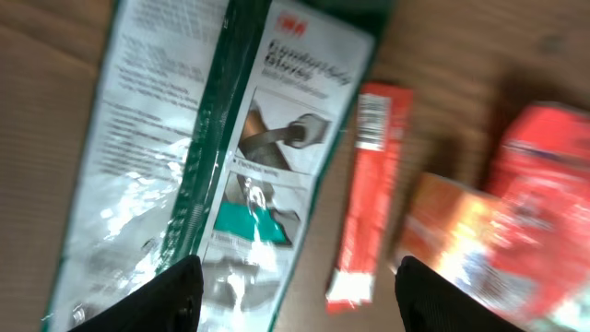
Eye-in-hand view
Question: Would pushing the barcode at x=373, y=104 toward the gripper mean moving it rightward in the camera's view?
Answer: No

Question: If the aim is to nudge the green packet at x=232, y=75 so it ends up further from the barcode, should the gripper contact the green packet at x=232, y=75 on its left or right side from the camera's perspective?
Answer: Right

